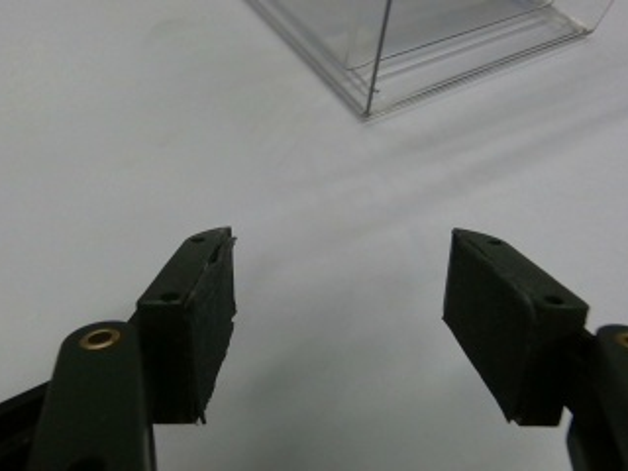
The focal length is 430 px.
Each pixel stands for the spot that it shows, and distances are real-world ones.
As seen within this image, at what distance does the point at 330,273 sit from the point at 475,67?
14.4 centimetres

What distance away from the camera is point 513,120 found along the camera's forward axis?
0.197m

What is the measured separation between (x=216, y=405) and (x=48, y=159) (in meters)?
0.120

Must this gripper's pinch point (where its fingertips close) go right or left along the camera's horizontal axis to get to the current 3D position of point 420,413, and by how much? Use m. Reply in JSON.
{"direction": "right", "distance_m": 0.025}

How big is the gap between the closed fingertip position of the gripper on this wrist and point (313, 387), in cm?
3.9

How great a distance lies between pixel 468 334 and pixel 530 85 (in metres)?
0.173

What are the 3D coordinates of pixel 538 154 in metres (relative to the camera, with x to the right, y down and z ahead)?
(0.097, -0.035, 0.186)

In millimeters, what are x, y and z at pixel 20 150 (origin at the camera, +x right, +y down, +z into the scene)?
(-118, -34, 167)

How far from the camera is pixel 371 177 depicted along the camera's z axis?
172 millimetres

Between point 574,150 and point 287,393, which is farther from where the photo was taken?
point 574,150

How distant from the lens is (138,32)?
0.711 ft

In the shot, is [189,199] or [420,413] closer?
[420,413]

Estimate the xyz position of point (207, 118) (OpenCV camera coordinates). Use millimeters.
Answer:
(-47, -51, 184)

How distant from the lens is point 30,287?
13.5 centimetres

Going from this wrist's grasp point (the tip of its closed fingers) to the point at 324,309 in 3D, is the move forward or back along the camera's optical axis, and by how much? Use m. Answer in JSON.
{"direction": "forward", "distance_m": 0.025}

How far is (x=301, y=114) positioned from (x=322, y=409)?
12.4cm

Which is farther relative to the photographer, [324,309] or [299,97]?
[299,97]

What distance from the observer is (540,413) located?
7.3cm

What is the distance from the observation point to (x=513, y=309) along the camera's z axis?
0.242ft

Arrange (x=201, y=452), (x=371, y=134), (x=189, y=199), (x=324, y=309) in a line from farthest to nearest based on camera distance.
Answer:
(x=371, y=134) → (x=189, y=199) → (x=324, y=309) → (x=201, y=452)

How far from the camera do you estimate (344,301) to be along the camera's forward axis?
141 millimetres

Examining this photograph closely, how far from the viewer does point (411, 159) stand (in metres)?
0.179

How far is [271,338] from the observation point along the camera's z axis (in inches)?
5.20

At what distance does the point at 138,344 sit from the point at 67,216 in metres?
0.110

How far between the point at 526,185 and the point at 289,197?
97mm

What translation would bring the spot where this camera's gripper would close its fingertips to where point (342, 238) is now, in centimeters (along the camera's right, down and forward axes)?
(0.4, -0.6, 4.1)

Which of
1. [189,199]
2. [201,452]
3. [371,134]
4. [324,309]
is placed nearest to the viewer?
[201,452]
